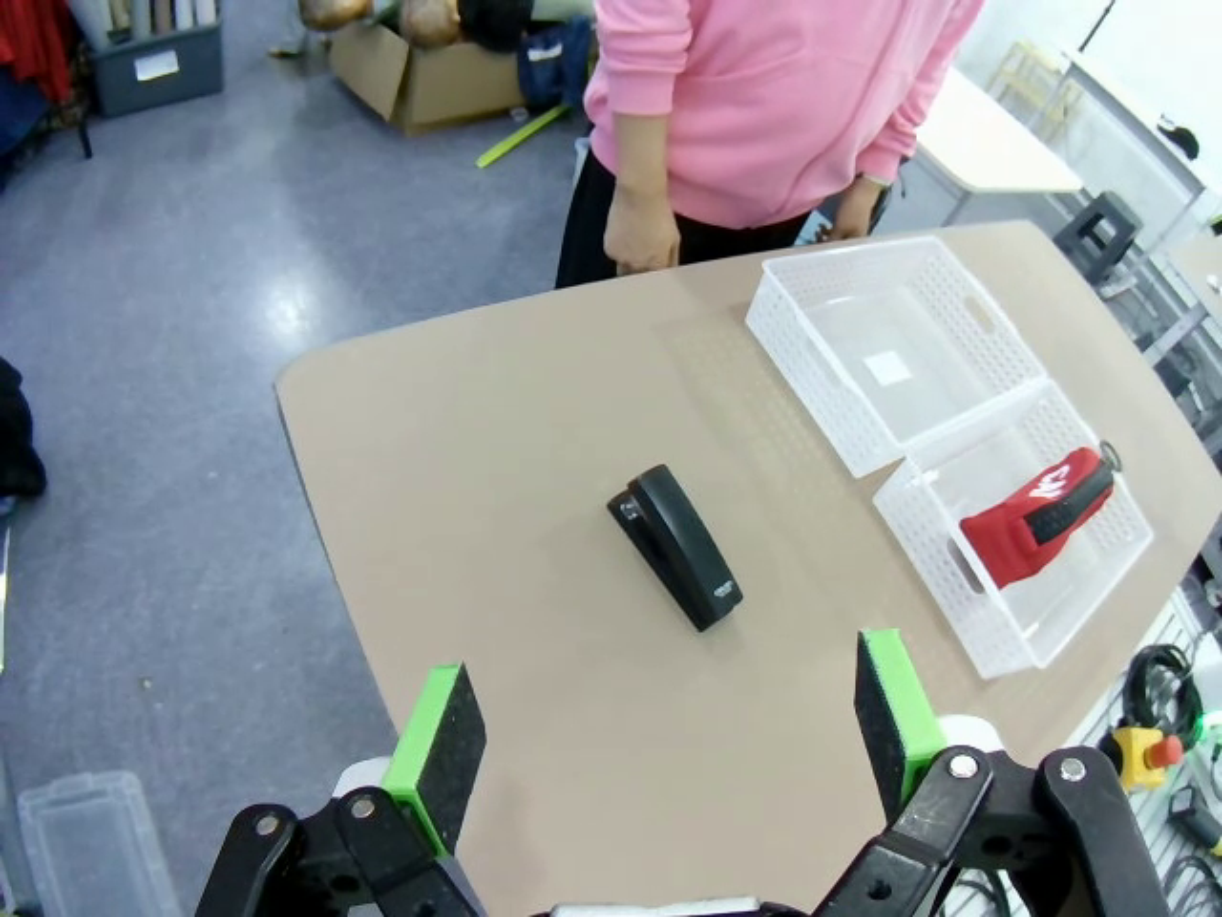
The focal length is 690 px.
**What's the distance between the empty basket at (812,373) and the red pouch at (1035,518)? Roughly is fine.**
The distance is about 24 centimetres.

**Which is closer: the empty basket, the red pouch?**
I'd say the red pouch.

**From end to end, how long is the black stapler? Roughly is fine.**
11 centimetres, roughly.

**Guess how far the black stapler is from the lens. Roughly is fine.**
Estimated at 47 centimetres.

